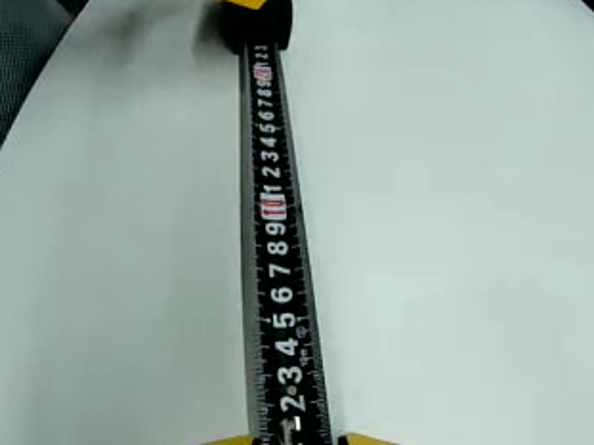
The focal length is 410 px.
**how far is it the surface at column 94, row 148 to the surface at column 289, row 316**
I get 0.153m.

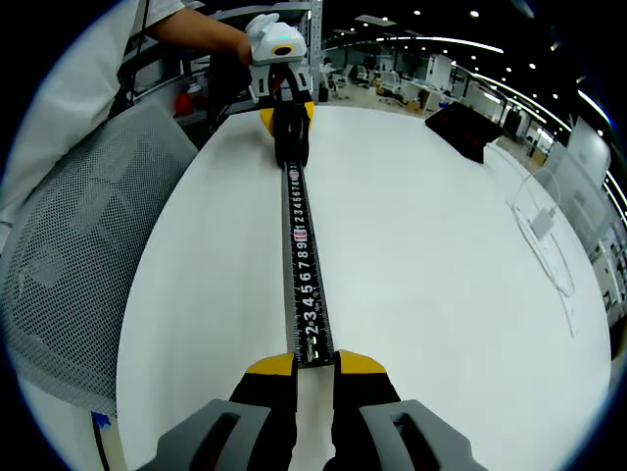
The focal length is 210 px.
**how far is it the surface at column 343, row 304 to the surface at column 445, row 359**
I get 0.098m.

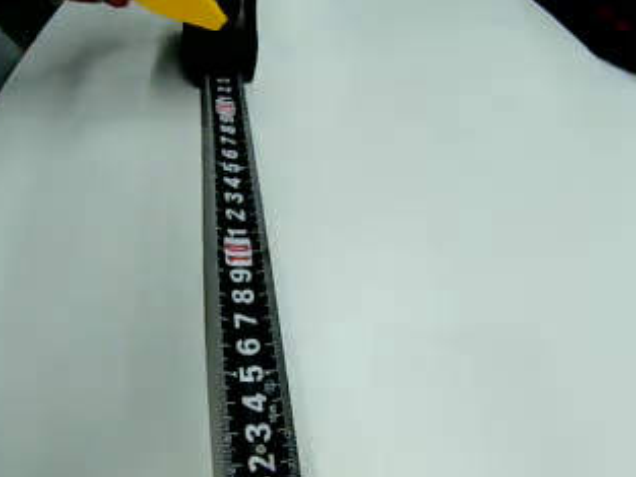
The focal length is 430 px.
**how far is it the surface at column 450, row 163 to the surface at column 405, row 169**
I get 0.028m.

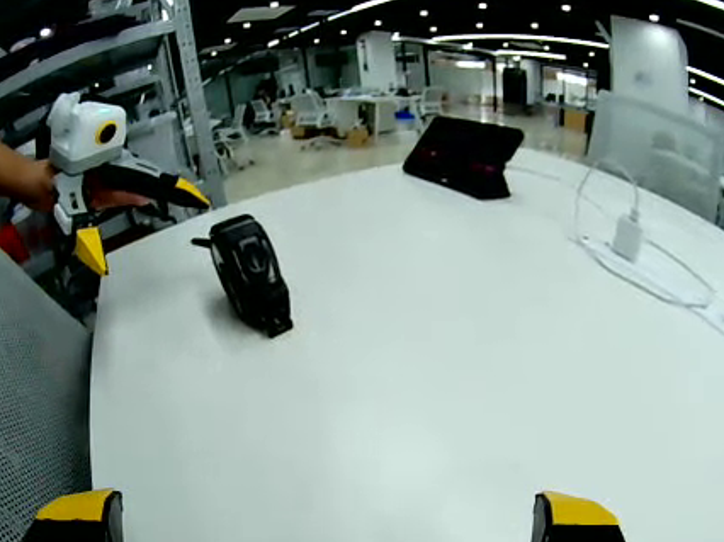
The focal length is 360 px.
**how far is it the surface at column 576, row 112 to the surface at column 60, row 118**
I get 6.097m.

